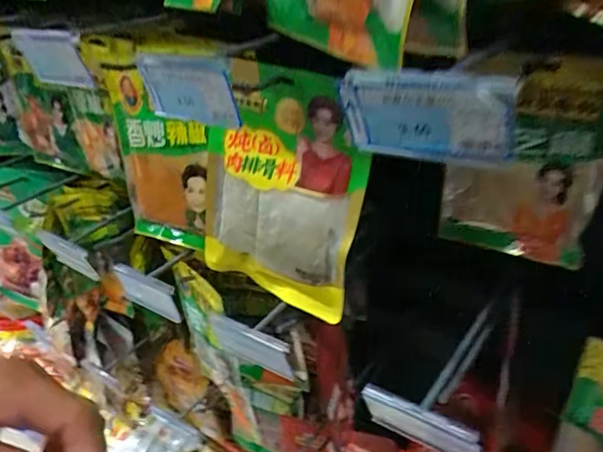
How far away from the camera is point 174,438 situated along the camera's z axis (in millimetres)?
1066

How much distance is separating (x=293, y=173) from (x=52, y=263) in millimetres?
457

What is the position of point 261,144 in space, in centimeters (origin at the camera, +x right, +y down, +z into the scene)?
(-3.5, -7.1, 44.8)

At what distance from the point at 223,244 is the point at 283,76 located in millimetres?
170

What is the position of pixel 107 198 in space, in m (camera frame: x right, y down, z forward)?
(-0.280, -0.039, 0.742)

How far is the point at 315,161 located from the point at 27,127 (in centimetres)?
54.8

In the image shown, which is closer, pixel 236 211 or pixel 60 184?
pixel 236 211

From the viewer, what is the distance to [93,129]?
64.5 centimetres

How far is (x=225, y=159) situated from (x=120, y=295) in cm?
40.6

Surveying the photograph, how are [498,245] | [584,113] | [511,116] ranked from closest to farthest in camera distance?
[511,116]
[584,113]
[498,245]

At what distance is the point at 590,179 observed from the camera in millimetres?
398

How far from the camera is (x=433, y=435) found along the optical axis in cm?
35.8

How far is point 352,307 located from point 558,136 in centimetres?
44.9

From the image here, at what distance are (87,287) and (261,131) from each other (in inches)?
18.24

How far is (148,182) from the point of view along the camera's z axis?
1.820 ft

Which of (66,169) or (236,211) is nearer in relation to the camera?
(236,211)

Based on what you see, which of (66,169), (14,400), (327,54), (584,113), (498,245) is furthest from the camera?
(66,169)

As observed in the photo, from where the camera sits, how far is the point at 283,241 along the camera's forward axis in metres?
0.467

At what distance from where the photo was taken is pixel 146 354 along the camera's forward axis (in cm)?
88.9

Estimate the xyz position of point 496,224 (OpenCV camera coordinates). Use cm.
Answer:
(17.3, -0.1, 45.8)

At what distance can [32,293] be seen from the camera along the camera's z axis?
0.870 m

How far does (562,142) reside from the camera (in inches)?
15.51

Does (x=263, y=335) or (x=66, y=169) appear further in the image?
(x=66, y=169)
